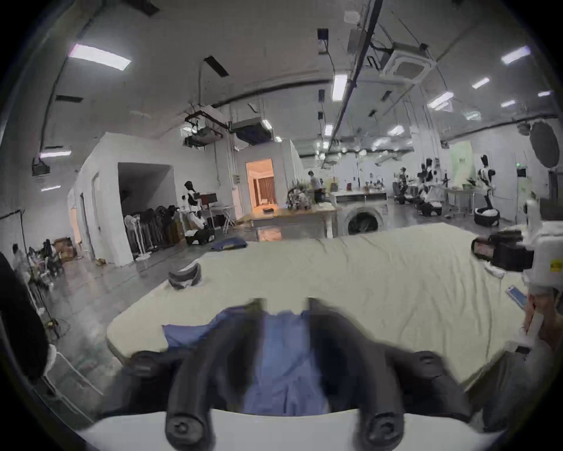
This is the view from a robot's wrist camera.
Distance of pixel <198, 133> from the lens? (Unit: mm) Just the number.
4759
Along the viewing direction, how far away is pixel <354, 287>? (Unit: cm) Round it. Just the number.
55
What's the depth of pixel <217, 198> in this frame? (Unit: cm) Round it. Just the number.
631
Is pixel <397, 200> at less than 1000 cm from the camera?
Yes.
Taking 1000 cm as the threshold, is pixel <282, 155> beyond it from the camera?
No.
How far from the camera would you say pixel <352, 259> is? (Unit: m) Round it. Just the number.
0.78
